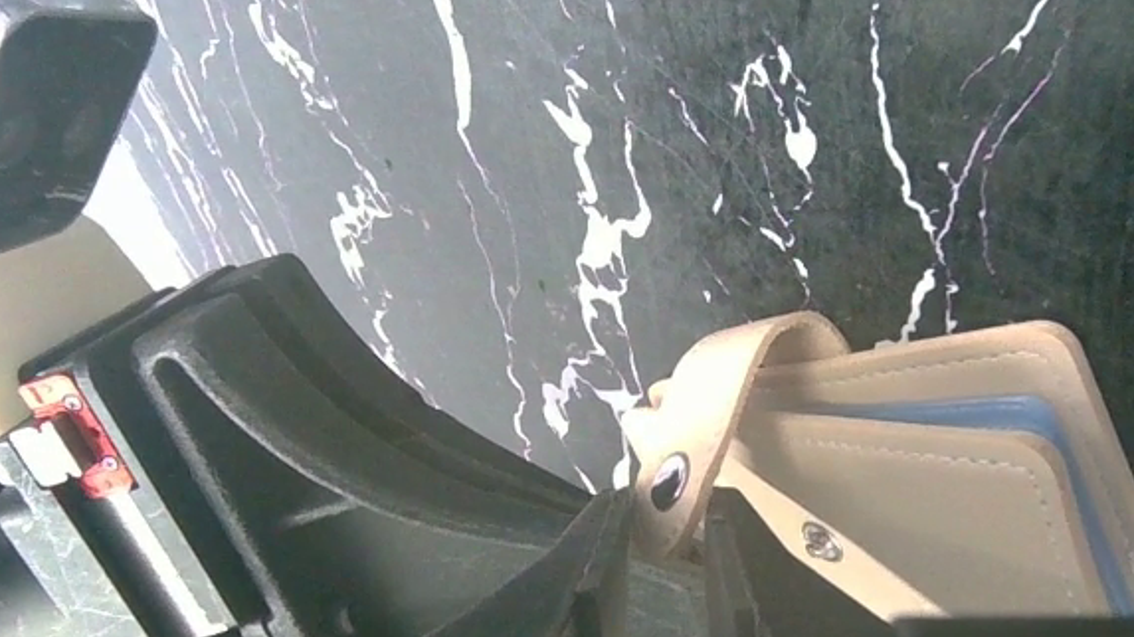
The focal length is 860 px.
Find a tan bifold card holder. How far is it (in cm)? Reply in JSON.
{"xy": [923, 455], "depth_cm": 12.1}
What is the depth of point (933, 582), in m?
0.13
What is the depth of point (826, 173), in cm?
13.4
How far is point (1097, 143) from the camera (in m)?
0.10
